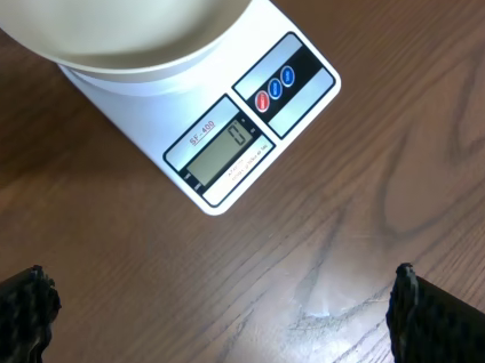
Query: what's the side-to-side gap from the fingers to the scale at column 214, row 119
Result: 0.8 centimeters left.
Query: Tell me the distance from the viewpoint to the scale.
Result: Approximately 27.5 centimeters.
